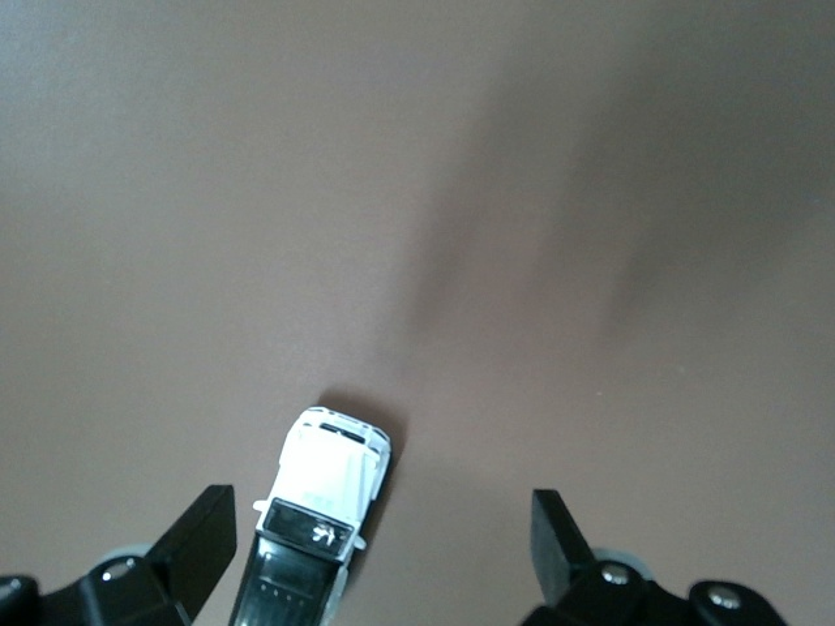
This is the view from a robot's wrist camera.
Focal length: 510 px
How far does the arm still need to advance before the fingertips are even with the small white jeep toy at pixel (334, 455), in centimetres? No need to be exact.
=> ~8 centimetres
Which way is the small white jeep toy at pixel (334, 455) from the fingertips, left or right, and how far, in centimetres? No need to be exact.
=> 3 centimetres left
